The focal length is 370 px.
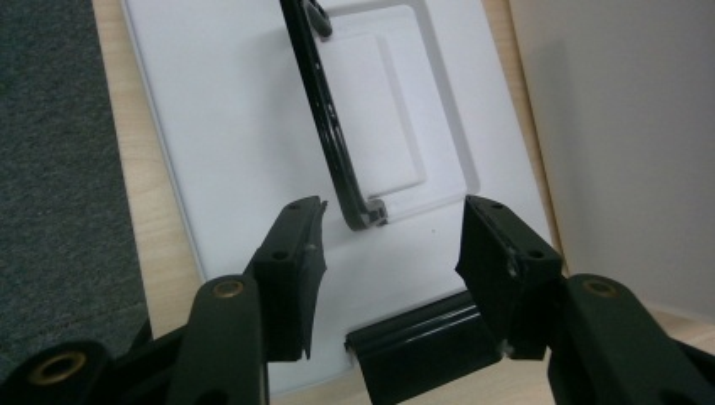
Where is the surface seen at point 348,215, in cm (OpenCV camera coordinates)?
(-0.4, 0.5, 13.9)

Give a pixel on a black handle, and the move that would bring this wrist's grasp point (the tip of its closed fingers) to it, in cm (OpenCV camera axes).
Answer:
[326, 110], offset (-2.1, -4.1, 2.0)

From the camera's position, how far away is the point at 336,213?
175 millimetres

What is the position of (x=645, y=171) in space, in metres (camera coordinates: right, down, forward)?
(0.128, -0.014, 0.162)

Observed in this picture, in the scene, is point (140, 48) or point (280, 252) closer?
point (280, 252)

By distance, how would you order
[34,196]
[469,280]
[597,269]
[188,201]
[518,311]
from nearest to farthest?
[518,311] < [469,280] < [188,201] < [597,269] < [34,196]

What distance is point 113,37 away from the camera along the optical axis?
0.186 metres

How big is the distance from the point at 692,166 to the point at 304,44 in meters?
0.157

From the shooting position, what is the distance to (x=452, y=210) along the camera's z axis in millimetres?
187

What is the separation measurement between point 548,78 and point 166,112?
0.203 m

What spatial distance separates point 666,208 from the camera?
6.09 inches

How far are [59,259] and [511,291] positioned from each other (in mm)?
948

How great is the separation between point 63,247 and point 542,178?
35.79 inches

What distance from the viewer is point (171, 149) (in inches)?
6.55

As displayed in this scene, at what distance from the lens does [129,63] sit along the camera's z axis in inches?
7.35

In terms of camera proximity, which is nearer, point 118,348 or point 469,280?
point 469,280

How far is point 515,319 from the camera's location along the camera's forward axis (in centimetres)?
7.6

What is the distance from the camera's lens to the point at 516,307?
7.5cm
